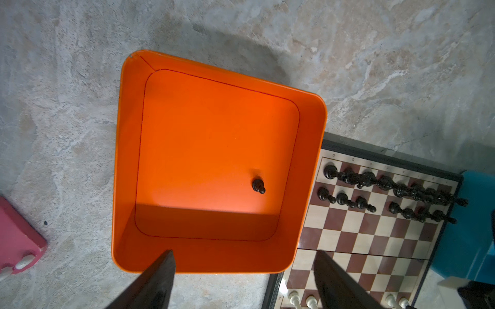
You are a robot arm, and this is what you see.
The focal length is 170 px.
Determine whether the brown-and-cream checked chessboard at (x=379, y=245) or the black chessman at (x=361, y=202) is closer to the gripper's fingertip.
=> The black chessman
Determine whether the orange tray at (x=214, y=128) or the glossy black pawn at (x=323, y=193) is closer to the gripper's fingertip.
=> The orange tray
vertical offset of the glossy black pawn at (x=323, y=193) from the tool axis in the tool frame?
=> Down 5.3 cm
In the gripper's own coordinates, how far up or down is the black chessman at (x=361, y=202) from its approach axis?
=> Down 7.3 cm
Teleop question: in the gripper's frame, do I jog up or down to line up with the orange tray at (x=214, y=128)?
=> Up
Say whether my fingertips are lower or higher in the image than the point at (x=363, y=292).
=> Higher
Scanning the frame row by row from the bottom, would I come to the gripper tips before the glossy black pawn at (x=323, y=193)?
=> Yes
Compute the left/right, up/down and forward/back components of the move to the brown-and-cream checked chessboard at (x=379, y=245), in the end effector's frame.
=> Right 21.5 cm, down 14.9 cm, forward 12.4 cm
